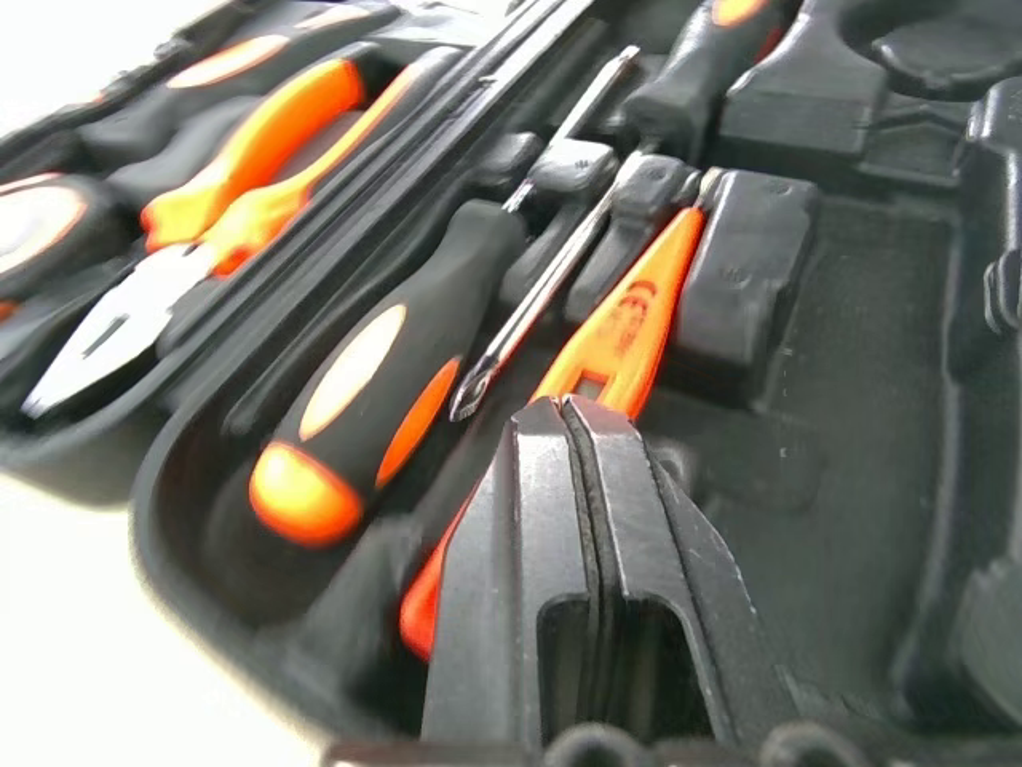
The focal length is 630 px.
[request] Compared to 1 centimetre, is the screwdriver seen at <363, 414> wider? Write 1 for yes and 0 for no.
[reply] 1
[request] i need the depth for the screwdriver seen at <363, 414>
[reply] 11.5 centimetres
